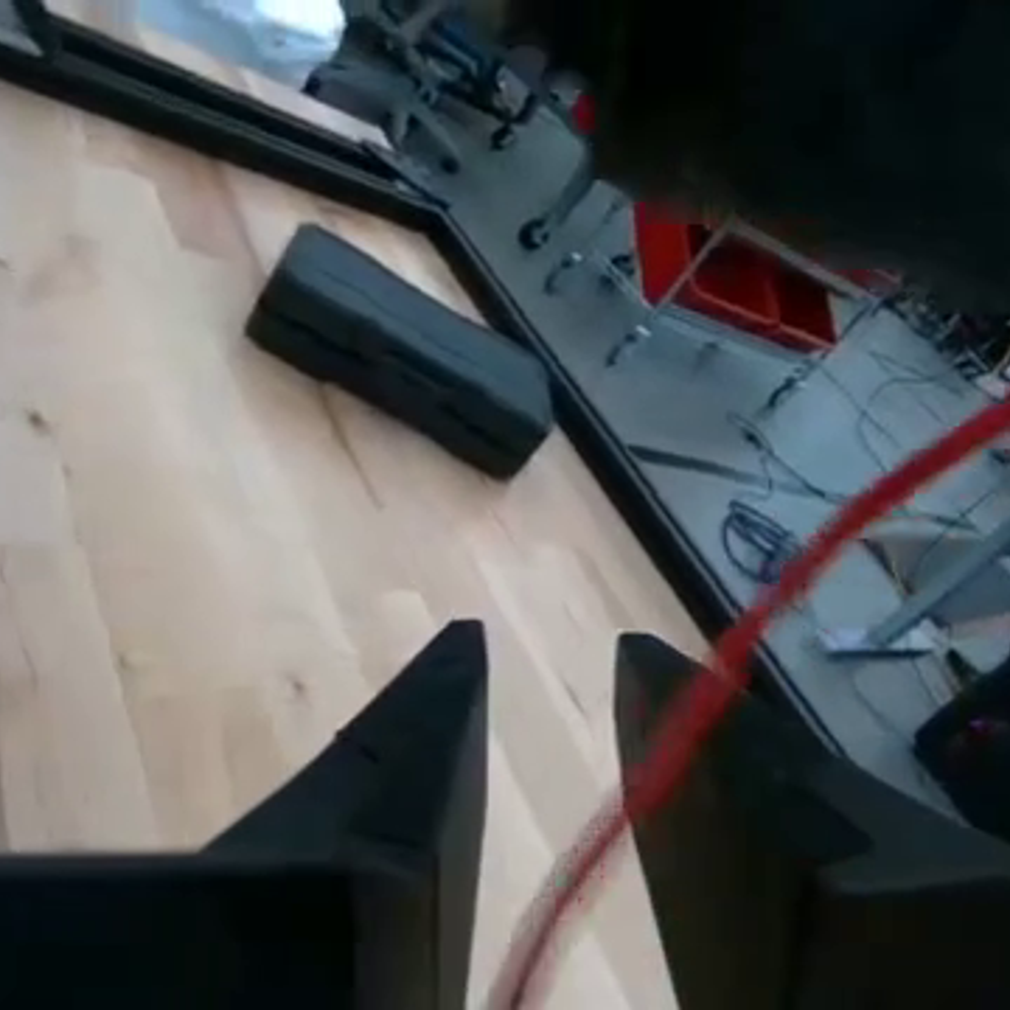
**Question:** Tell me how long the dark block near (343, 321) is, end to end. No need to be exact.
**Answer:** Best guess, 15 cm.

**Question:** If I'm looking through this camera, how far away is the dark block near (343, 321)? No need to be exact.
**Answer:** I'd estimate 43 cm.

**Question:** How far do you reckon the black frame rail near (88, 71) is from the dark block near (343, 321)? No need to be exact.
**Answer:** Around 23 cm, point to point.

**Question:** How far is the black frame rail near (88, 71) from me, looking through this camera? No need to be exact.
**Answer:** Approximately 50 cm.

